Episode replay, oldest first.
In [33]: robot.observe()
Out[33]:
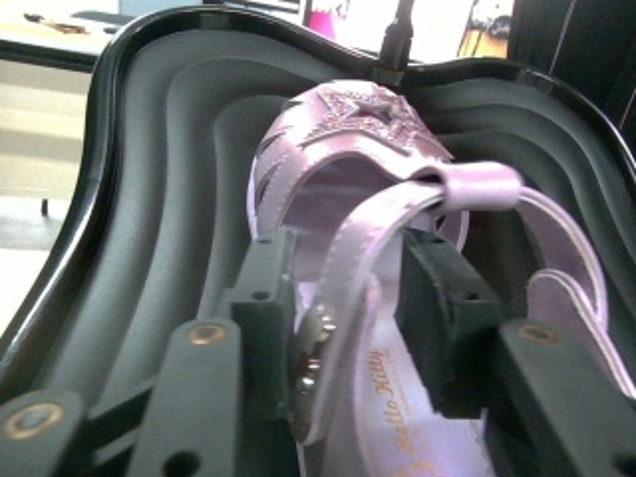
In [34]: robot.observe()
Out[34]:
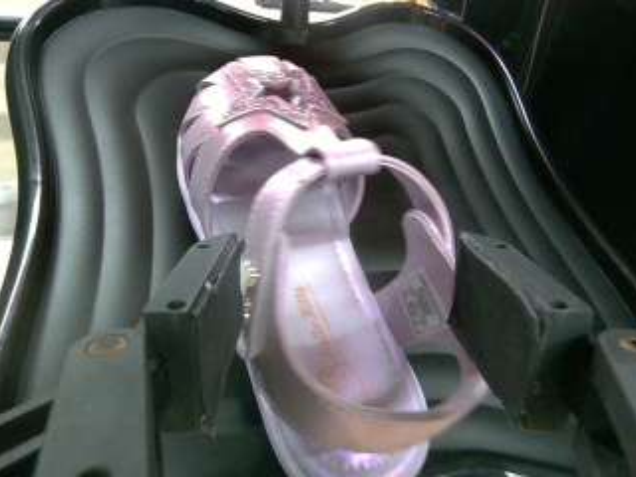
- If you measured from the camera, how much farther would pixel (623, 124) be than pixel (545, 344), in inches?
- Looks like 40.4 in.
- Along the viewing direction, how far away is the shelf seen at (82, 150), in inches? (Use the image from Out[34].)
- Looks like 7.5 in.
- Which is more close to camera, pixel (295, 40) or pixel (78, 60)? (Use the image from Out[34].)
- Pixel (78, 60), I think.
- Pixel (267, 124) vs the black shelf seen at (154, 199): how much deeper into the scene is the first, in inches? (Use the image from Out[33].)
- My estimate is 1.5 in.
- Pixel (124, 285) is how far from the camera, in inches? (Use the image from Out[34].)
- About 6.5 in from the camera.
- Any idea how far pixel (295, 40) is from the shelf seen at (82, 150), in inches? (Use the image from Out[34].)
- 5.4 in
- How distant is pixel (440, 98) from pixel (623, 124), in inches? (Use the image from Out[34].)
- 43.3 in or so.
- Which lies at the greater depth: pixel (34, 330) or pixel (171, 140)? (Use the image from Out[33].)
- I'd go with pixel (171, 140).
